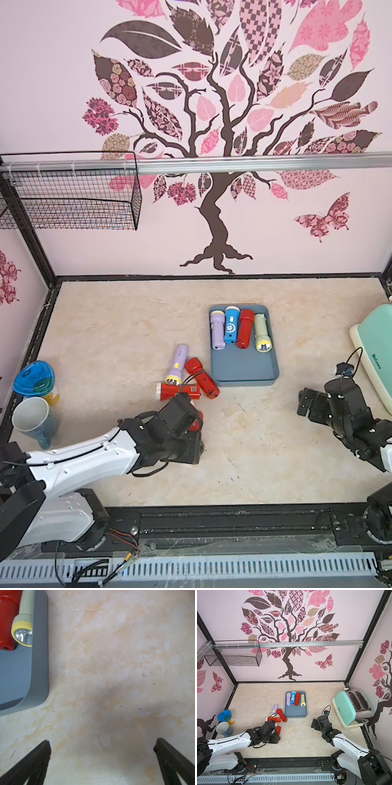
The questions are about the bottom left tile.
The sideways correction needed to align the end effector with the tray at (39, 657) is 10 cm left.
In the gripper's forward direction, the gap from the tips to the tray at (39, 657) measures 11 cm.
